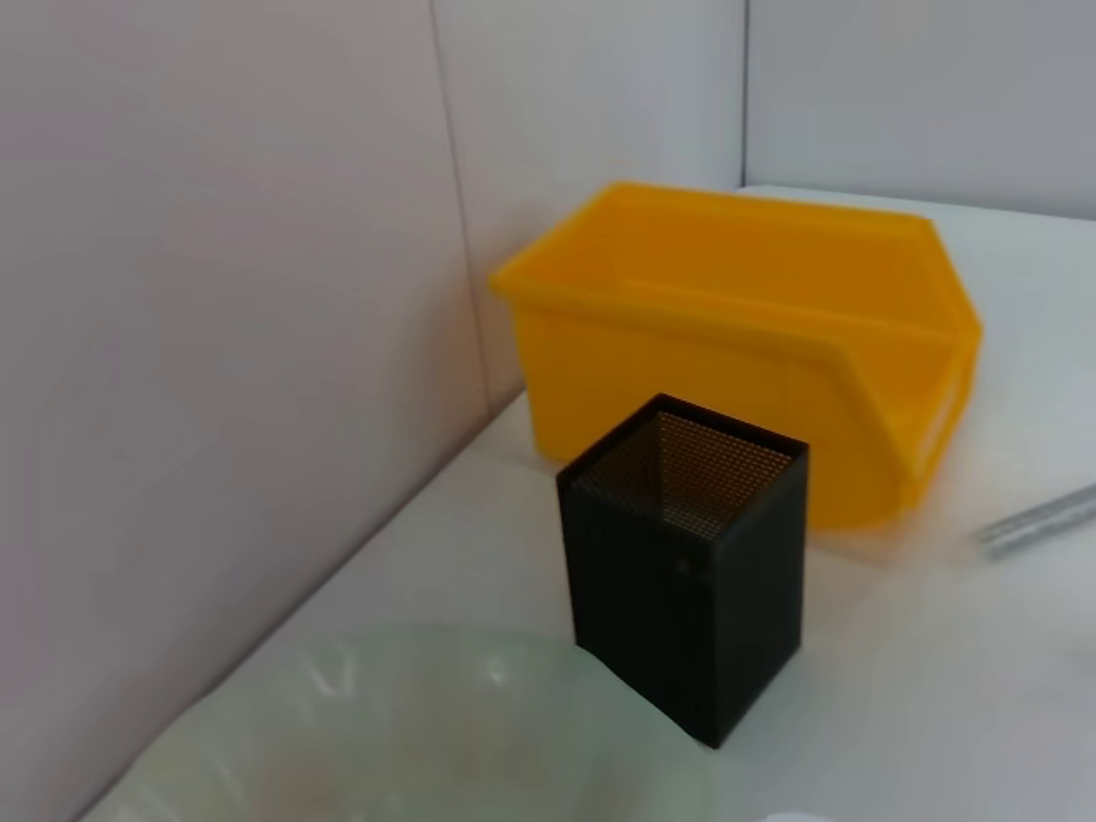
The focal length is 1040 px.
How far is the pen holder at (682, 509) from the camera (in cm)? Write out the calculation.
Real size ≈ 9.6 cm
Edges: (567, 565), (801, 576)
Apparent size = √((801 - 567)² + (576 - 565)²) = 234 px
Depth = focal length × real size / apparent size = 1040 × 9.6 / 234 = 42.7 cm
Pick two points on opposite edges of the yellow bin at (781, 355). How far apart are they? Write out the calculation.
Real size ≈ 23.9 cm
Edges: (515, 330), (969, 383)
Apparent size = √((969 - 515)² + (383 - 330)²) = 457 px
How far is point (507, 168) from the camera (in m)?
0.61
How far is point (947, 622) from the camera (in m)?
0.47
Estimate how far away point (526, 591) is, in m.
0.51
